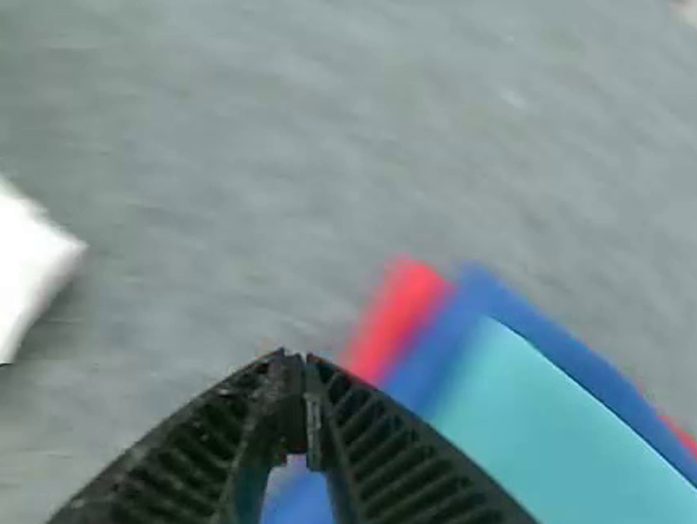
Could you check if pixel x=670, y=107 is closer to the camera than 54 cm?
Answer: Yes.
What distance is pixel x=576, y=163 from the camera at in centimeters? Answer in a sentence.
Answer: In this image, the depth of pixel x=576, y=163 is roughly 35.7 cm.
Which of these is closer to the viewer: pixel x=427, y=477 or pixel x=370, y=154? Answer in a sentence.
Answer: Comparing pixel x=427, y=477 with pixel x=370, y=154, the nearer to the camera is pixel x=427, y=477.
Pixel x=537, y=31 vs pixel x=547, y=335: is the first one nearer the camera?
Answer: No.
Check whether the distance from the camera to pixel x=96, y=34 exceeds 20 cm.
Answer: Yes.
